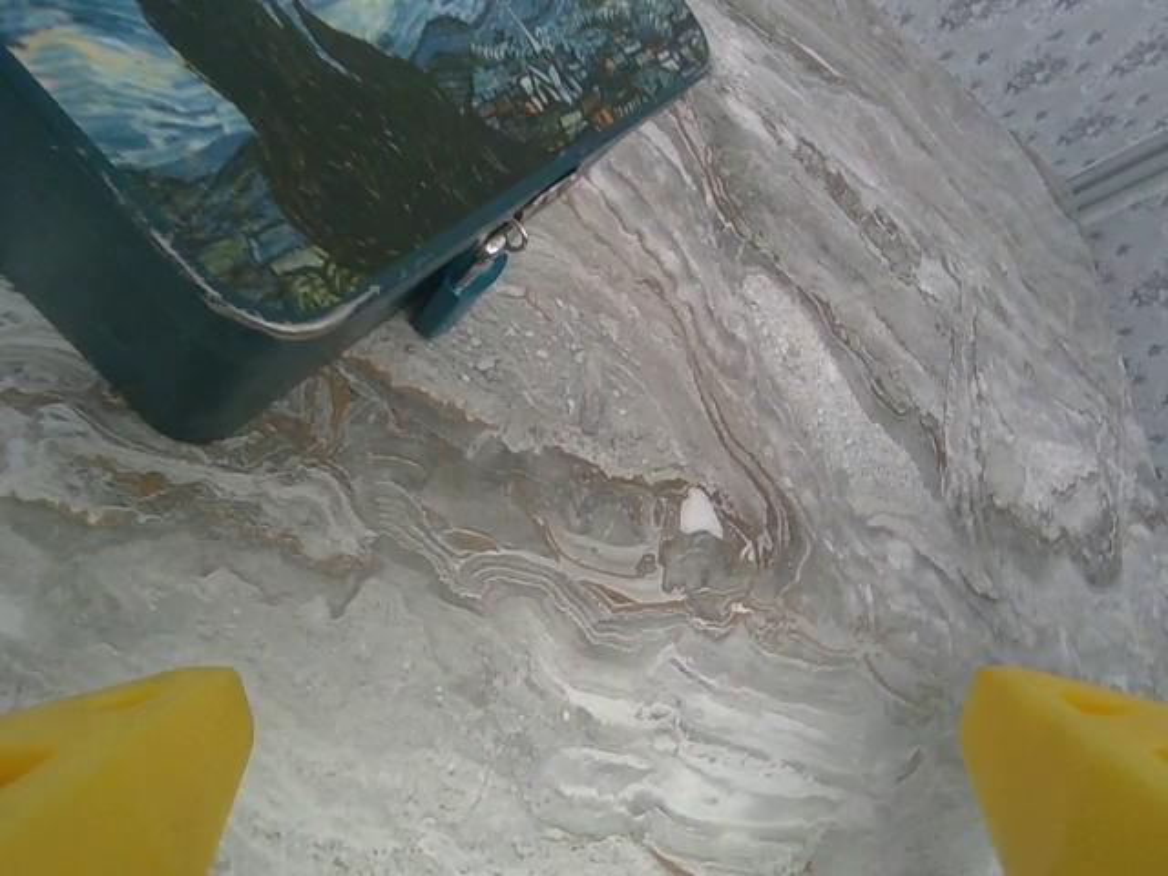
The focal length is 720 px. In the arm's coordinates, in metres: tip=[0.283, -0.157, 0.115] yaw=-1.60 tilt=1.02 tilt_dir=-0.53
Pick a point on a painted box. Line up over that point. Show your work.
Painted box: at (241, 181)
Spot straight below the gripper: (334, 721)
Gap right in the picture: about -0.052 m
Gap up in the picture: about 0.077 m
Picture right, in the arm's axes = (cos(yaw), sin(yaw)) = (cos(-1.60), sin(-1.60)) = (-0.029, -1.000)
Picture up, in the arm's axes = (-sin(yaw), cos(yaw)) = (1.000, -0.029)
Move = gap right * picture right + gap up * picture up = -0.052 * (-0.029, -1.000) + 0.077 * (1.000, -0.029) = (0.079, 0.050) m
Target = tip + move = (0.283, -0.157) + (0.079, 0.050) = (0.362, -0.107) m
Length of the move = sqrt(0.079^2 + 0.050^2) = 0.093 m
Lined up before the move (within 0.02 m)? 0.093 >= 0.02, so no
